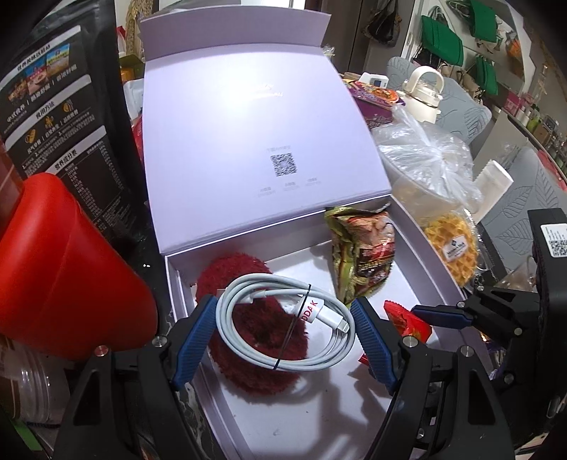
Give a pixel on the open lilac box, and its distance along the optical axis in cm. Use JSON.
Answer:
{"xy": [198, 283], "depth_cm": 14.9}

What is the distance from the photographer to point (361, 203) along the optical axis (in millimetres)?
191

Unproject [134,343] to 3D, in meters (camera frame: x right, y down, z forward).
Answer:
(-0.115, 0.082, 0.127)

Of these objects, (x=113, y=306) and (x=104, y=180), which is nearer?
(x=113, y=306)

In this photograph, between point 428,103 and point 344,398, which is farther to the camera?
point 428,103

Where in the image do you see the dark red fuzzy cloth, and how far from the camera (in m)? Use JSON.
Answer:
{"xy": [260, 377], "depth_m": 0.117}

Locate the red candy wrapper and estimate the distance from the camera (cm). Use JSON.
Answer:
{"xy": [408, 320], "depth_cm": 14.4}

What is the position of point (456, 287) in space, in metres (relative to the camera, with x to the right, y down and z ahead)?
(0.162, 0.045, 0.151)

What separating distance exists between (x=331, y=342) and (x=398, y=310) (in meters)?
0.09

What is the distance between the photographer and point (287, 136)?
17.5 cm

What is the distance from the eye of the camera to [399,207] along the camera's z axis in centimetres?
19.9

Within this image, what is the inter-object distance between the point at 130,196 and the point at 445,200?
315mm

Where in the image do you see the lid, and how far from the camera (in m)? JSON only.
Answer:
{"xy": [248, 142], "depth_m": 0.166}

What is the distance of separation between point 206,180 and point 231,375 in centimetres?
14.1

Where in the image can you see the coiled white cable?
(284, 318)

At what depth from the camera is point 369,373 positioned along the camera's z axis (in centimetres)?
15.4

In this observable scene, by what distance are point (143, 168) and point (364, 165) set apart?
217mm

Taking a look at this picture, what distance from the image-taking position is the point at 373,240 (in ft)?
0.59

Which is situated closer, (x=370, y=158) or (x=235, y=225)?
(x=235, y=225)

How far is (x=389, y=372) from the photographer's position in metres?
0.06

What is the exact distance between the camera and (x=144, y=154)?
14.2 cm

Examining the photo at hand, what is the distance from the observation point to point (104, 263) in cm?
10.1

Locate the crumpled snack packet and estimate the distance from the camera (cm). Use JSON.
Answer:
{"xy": [361, 255], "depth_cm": 18.0}
